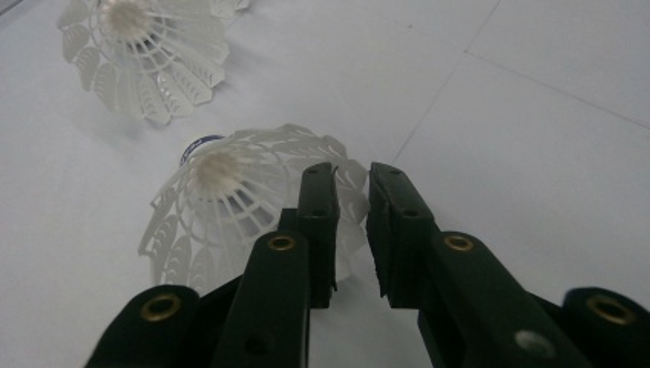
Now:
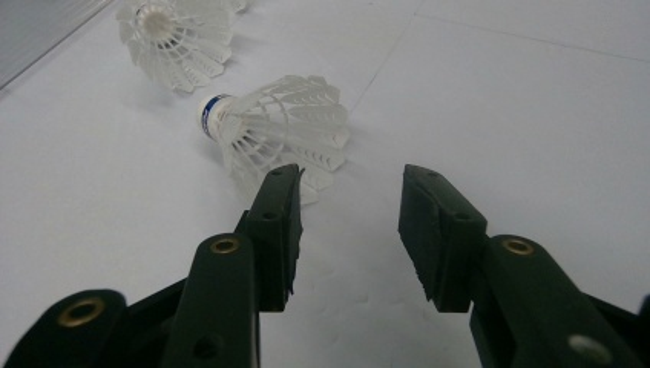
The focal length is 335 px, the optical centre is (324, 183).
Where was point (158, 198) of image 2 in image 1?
[112, 284]
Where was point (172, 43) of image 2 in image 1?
[147, 45]
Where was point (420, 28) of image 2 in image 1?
[472, 72]
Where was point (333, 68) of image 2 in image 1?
[357, 115]
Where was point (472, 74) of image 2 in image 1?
[536, 153]
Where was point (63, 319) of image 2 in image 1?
on the gripper
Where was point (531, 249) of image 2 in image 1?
on the gripper
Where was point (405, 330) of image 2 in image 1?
out of view
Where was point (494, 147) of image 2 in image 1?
[559, 271]
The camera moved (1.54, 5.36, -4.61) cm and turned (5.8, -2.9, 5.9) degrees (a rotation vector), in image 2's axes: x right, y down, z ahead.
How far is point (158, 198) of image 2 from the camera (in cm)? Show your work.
In image 1: (112, 284)
Lens distortion: small
Corrected for the turn = (112, 284) rotated by (-5.8, 2.9, -5.9) degrees = (140, 340)
Parallax in y = 340 - 198 = 142 px
Pixels from centre = 340 - 183 = 157 px
Depth = (focal length × move down - pixels from centre × move ahead) / parallax = (335 × 5.36 - 157 × (-4.61)) / 142 = (1795.6 - (-723.77)) / 142 = 2519.37 / 142 = 17.7 cm
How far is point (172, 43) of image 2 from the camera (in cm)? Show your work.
In image 1: (147, 45)
Lens distortion: small
Corrected for the turn = (147, 45) rotated by (-5.8, 2.9, -5.9) degrees = (163, 103)
Parallax in y = 103 - 43 = 60 px
Pixels from centre = 103 - 183 = -80 px
Depth = (focal length × move down - pixels from centre × move ahead) / parallax = (335 × 5.36 - (-80) × (-4.61)) / 60 = (1795.6 - 368.8) / 60 = 1426.8 / 60 = 23.8 cm
